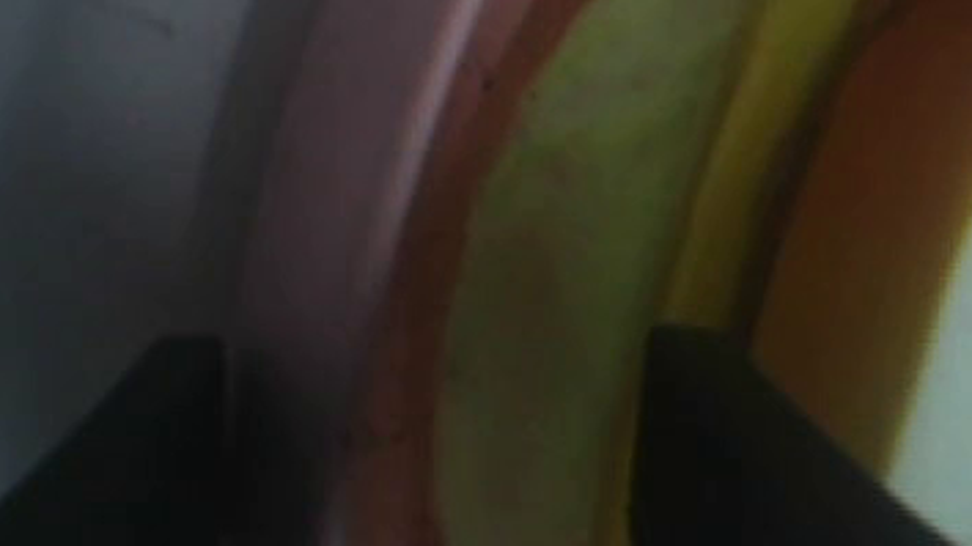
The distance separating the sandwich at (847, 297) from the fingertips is 1.9 inches.
